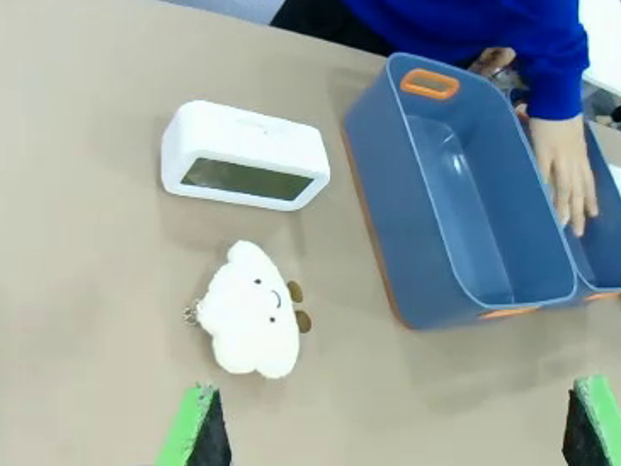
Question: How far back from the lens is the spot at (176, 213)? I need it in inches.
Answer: 19.8in

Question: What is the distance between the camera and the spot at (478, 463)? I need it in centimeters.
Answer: 55.9cm

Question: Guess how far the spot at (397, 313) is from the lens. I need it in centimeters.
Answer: 58.2cm

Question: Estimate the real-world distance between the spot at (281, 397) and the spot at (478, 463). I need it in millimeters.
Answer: 222mm

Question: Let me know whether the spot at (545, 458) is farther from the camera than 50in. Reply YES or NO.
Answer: NO

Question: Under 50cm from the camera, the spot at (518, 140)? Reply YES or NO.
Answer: NO

